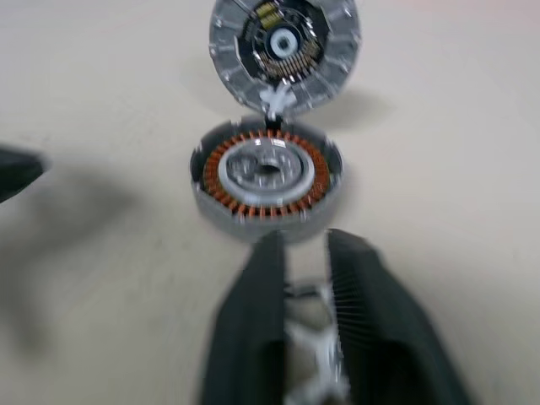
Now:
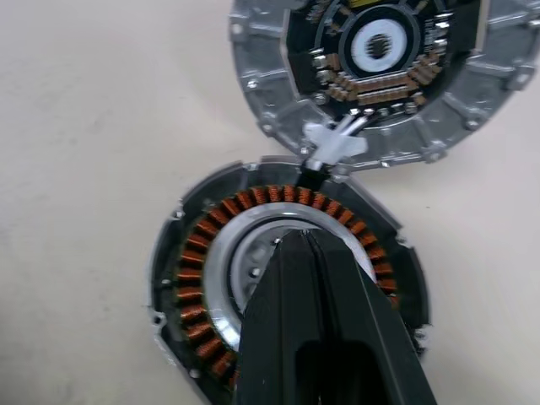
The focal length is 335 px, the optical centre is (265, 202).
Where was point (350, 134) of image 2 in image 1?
[285, 92]
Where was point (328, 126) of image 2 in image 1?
[272, 91]
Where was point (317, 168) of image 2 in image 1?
[274, 117]
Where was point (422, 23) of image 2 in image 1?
[300, 26]
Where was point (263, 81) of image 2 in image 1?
[232, 75]
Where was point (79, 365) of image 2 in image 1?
[162, 232]
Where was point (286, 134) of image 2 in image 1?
[251, 101]
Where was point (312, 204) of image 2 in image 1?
[276, 136]
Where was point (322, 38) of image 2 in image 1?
[255, 46]
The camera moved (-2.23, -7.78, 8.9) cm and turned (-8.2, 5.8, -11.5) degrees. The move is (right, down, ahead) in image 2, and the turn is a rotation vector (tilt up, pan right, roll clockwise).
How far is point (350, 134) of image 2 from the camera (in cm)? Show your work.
Same point in image 1: (285, 92)
Lens distortion: small
With the camera's turn undone = (285, 92) rotated by (8.2, -5.8, 11.5) degrees = (279, 40)
Disparity in y = 40 - 134 = -94 px
Pixels from centre = 40 - 202 = -162 px
Depth = (focal length * move down - pixels from centre * move ahead) / disparity = (335 * (-7.78) - (-162) * 8.9) / (-94) = (-2606.3 - (-1441.8)) / (-94) = -1164.5 / (-94) = 12.4 cm
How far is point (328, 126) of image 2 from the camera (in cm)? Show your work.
Same point in image 1: (272, 91)
Lens distortion: small
With the camera's turn undone = (272, 91) rotated by (8.2, -5.8, 11.5) degrees = (266, 36)
Disparity in y = 36 - 126 = -90 px
Pixels from centre = 36 - 202 = -166 px
Depth = (focal length * move down - pixels from centre * move ahead) / disparity = (335 * (-7.78) - (-166) * 8.9) / (-90) = (-2606.3 - (-1477.4)) / (-90) = -1128.9 / (-90) = 12.5 cm
